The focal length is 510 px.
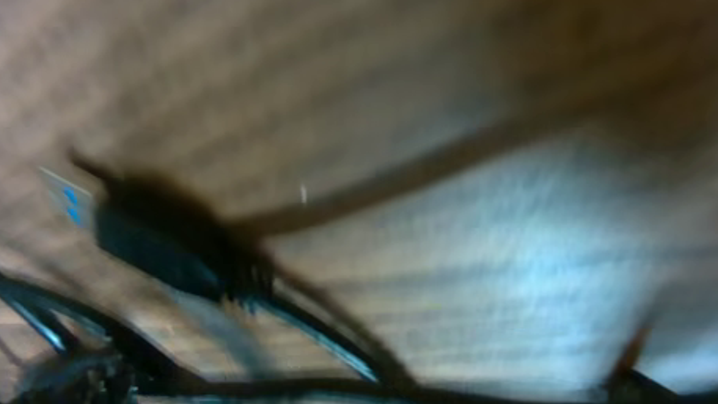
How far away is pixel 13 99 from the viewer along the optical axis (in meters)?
0.097

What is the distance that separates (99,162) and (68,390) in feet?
0.141

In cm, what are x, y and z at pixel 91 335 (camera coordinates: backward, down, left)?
(-13.6, 3.6, 7.1)

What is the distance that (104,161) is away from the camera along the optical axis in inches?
3.91

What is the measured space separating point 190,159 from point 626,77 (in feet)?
0.234

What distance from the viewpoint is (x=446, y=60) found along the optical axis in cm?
7.0

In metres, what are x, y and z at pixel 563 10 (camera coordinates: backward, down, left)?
(-0.062, -0.024, -0.025)

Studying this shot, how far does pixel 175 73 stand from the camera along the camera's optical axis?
0.273ft

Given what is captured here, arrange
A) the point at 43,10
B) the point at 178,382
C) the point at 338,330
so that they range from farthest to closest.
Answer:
the point at 178,382 > the point at 338,330 > the point at 43,10

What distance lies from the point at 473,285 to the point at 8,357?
0.501ft

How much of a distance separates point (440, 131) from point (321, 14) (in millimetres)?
24

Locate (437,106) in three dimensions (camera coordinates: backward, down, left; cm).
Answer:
(-7.4, -1.4, -1.1)

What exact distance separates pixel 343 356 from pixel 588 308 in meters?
0.053

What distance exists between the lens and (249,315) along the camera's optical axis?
115 millimetres

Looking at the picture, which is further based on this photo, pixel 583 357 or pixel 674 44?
pixel 583 357

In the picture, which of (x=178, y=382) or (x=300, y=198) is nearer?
(x=300, y=198)

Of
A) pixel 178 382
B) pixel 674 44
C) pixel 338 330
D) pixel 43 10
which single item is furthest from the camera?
pixel 178 382

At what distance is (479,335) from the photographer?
0.323 ft

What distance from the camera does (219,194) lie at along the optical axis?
9.6 centimetres

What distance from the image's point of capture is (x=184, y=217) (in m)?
0.102

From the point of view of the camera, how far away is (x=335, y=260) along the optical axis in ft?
0.320

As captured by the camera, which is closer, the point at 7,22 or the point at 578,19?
the point at 578,19

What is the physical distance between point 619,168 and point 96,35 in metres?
0.084
